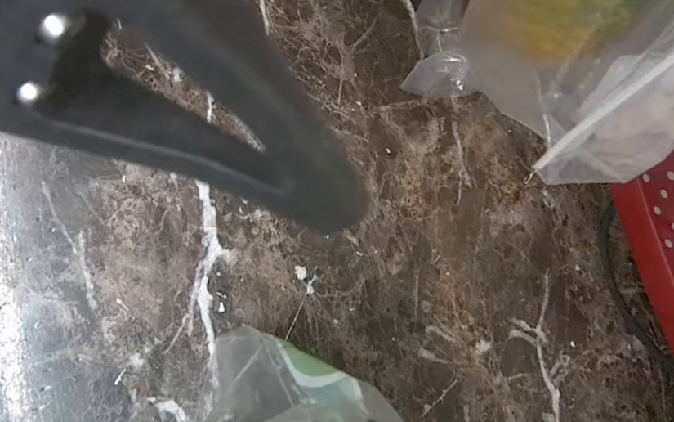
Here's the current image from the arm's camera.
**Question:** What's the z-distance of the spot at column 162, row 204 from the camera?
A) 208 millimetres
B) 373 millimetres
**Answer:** B)

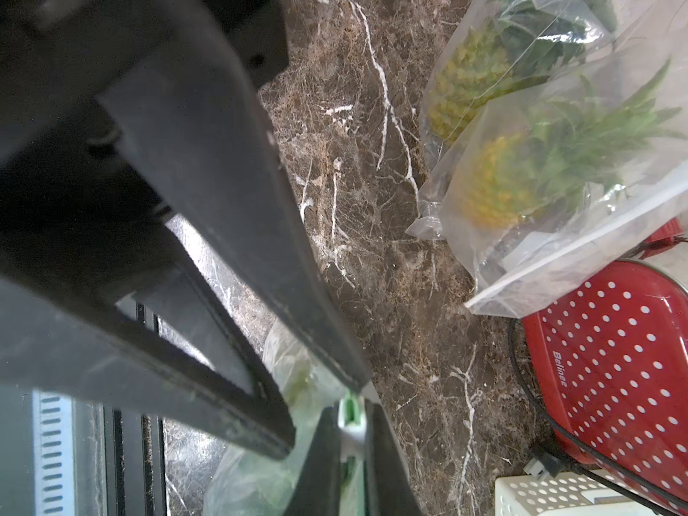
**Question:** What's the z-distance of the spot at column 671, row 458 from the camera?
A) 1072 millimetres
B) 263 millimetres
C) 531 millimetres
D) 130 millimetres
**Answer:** B)

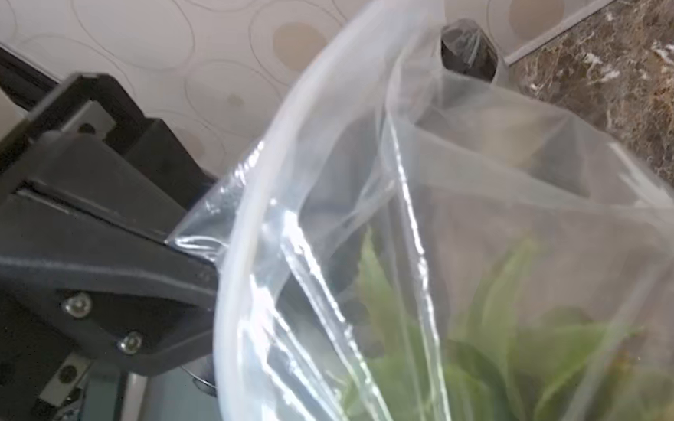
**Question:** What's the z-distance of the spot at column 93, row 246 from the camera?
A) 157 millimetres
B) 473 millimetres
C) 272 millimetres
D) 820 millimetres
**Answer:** A)

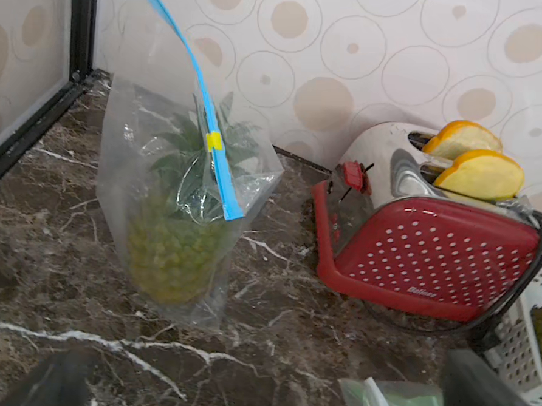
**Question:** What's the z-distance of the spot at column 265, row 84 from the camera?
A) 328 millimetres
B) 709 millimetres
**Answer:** B)

